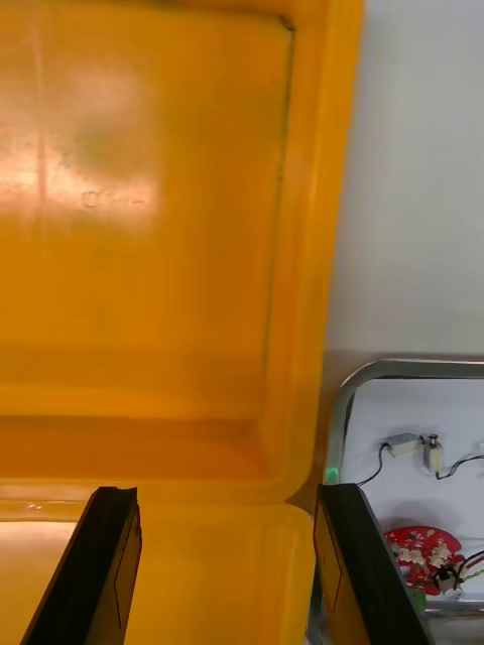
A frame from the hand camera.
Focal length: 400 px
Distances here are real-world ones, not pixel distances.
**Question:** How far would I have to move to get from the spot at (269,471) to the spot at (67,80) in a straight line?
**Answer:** ~26.8 cm

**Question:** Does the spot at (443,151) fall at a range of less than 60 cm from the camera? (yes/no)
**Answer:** Yes

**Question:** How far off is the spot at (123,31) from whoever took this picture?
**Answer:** ~23.5 cm

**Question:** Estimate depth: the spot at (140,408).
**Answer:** ~28.6 cm

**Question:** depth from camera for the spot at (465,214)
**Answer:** ~27.3 cm

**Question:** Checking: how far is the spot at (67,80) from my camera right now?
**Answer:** ~23.8 cm

